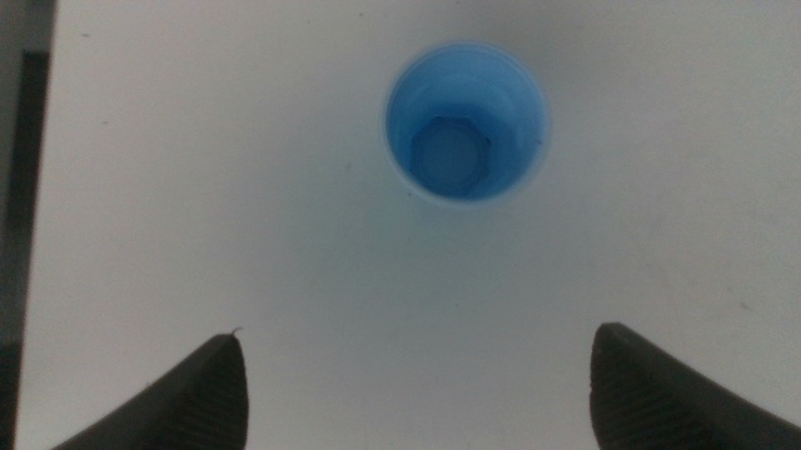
the cup located at x=466, y=124 separation from fingertips ... 21.3 centimetres
